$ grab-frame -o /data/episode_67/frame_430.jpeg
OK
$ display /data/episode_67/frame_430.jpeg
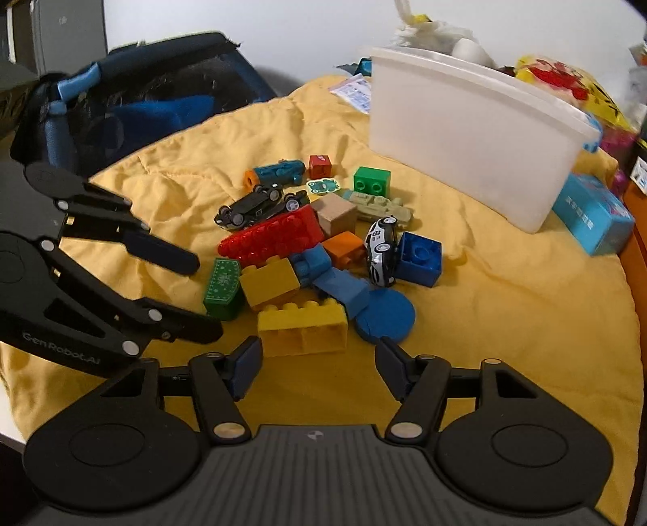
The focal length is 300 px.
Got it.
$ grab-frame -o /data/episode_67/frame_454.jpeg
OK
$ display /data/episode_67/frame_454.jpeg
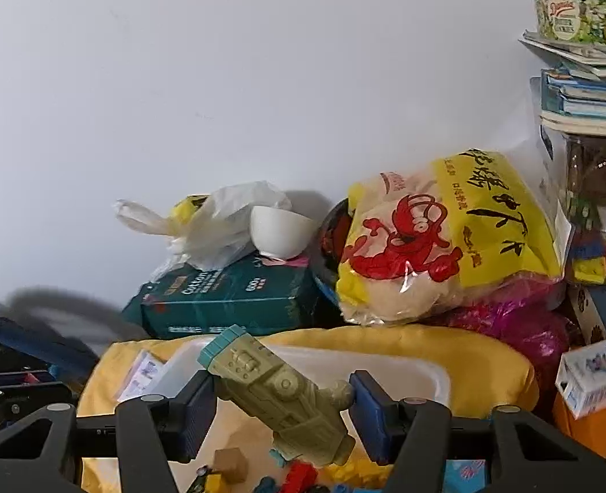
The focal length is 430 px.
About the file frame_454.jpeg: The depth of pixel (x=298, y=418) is 0.123 m.
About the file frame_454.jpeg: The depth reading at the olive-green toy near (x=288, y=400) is 0.123 m.
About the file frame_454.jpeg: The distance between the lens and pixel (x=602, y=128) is 0.261 m.
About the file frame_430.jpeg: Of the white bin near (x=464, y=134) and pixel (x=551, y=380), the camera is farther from the white bin near (x=464, y=134).
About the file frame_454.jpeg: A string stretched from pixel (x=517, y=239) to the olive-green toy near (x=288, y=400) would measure 0.371 m.
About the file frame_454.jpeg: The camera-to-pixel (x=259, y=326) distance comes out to 0.582 m.
